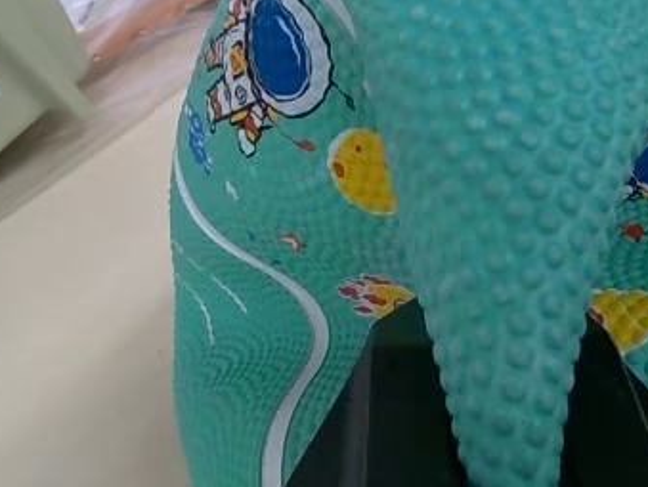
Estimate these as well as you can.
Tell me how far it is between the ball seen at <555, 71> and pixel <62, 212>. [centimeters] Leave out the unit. 32.8
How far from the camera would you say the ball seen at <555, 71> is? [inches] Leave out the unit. 2.6
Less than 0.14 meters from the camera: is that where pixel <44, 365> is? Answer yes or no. no
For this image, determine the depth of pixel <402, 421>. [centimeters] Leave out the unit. 6.1
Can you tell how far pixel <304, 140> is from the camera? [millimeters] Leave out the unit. 115
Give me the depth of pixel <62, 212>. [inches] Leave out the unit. 14.2
